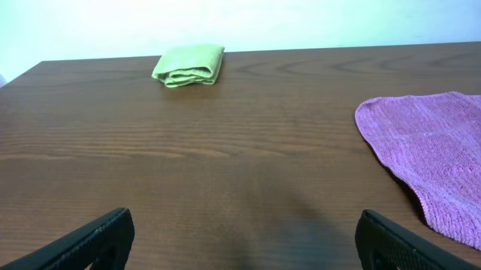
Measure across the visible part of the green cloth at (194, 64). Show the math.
Physical size ≈ 12.7 cm
Endpoints: (154, 68), (220, 63)
Size in pixels = sqrt((220 - 154)^2 + (68 - 63)^2) = 66 px
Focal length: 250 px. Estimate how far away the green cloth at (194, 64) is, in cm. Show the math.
Distance = focal length * physical size / size in pixels = 250 * 12.7 / 66 = 48.1 cm
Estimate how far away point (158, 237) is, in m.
0.248
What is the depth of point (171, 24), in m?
0.580
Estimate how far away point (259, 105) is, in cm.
41.4
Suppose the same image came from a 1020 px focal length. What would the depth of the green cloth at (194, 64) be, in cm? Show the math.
Distance = focal length * physical size / size in pixels = 1020 * 12.7 / 66 = 196.3 cm
